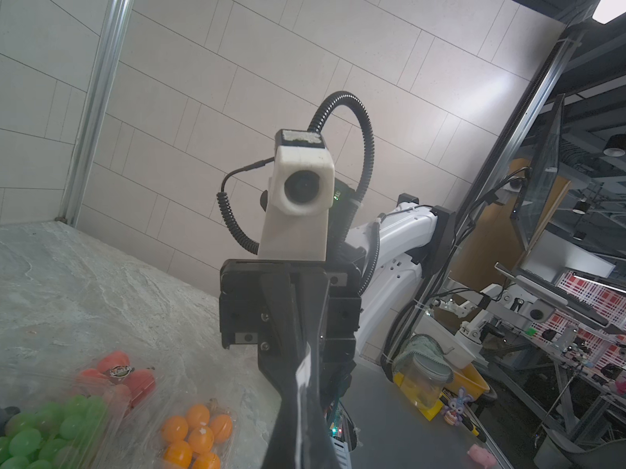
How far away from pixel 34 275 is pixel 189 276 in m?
0.33

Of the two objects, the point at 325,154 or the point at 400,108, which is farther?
the point at 400,108

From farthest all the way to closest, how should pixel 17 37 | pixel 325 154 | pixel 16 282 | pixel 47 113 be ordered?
pixel 47 113
pixel 17 37
pixel 16 282
pixel 325 154

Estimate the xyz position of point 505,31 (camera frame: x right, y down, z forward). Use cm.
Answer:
(42.7, -42.4, 62.8)

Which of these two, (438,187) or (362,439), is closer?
(362,439)

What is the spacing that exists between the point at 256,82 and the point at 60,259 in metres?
0.58

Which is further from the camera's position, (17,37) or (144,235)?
(144,235)

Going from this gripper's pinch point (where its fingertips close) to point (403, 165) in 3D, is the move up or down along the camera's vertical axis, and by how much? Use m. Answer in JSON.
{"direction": "up", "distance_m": 0.215}

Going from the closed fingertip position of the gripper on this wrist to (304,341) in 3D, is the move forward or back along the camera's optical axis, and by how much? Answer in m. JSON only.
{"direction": "forward", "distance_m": 0.020}

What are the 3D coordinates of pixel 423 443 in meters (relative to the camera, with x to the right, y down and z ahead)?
(0.227, 0.404, 0.535)

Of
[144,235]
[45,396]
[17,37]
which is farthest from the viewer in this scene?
[144,235]

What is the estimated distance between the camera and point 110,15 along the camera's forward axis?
61.1cm

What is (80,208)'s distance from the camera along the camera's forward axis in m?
0.72

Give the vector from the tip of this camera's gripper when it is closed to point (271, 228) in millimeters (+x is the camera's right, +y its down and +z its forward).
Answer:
(-23, -58, 77)

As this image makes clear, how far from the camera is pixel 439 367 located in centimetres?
62.0

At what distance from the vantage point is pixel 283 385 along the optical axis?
0.09 m

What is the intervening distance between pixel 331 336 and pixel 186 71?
0.73 meters

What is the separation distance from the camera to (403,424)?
1.826ft

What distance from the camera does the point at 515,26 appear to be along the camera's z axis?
2.055 feet

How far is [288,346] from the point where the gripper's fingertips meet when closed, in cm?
2.1

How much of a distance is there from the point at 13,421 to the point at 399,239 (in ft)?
1.43

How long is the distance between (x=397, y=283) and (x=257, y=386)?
0.31 metres

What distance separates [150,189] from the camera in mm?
707

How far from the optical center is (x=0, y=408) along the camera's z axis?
21.8cm

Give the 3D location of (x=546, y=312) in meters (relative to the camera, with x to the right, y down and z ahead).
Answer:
(0.506, 0.160, 0.590)

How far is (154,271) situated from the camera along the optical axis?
2.167 ft

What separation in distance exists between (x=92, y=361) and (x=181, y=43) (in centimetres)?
67.3
